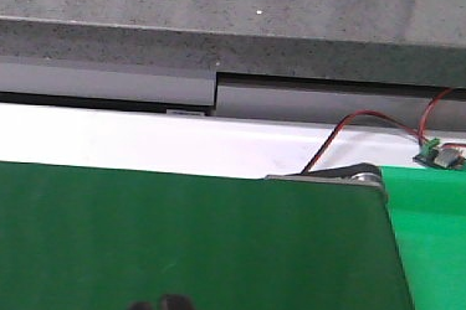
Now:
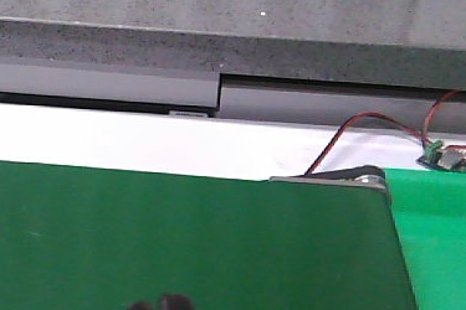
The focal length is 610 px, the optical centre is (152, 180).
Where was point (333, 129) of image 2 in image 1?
[330, 127]
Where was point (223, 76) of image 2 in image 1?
[219, 74]
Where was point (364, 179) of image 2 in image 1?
[361, 177]
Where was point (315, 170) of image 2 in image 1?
[311, 168]
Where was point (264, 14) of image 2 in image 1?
[260, 12]
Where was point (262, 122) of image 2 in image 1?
[259, 120]
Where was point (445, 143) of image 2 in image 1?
[441, 141]
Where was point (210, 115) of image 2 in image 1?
[207, 114]
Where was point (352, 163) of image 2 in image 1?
[348, 161]
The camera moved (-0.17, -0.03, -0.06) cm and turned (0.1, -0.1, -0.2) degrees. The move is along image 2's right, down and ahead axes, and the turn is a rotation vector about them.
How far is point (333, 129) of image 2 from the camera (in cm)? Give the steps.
Same point in image 1: (330, 127)
Lens distortion: small
Corrected for the turn = (330, 127) rotated by (-0.1, 0.1, 0.2) degrees = (331, 129)
Parallax in x = 331 - 333 = -2 px, too small to triangulate
Estimated depth ≈ 59.1 cm
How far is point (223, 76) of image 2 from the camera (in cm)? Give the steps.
Same point in image 1: (219, 74)
Lens distortion: small
Corrected for the turn = (219, 74) rotated by (-0.1, 0.1, 0.2) degrees = (220, 75)
Parallax in x = 220 - 223 = -3 px, too small to triangulate
Estimated depth ≈ 59.3 cm
